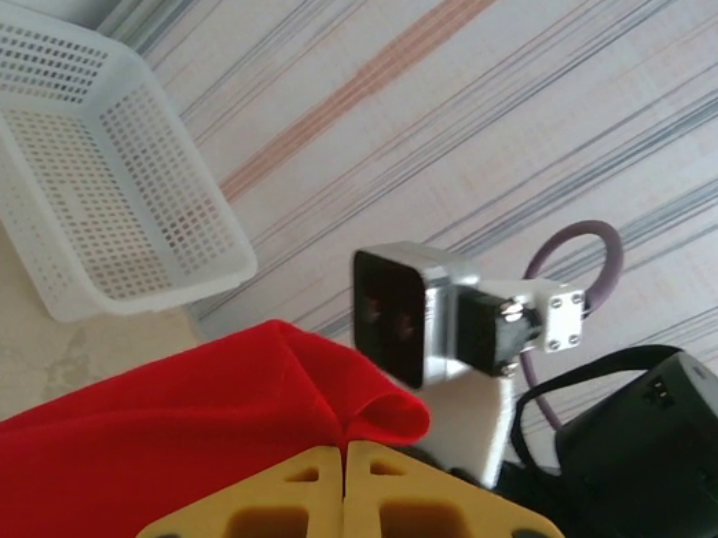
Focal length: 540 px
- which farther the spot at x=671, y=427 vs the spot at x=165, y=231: the spot at x=165, y=231
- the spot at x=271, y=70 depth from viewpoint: 65.6 cm
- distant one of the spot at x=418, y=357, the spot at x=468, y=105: the spot at x=468, y=105
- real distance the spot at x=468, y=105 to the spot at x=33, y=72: 49.8 cm
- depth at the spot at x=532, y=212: 59.5 cm
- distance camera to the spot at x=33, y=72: 60.0 cm
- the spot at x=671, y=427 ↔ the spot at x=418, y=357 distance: 9.1 cm
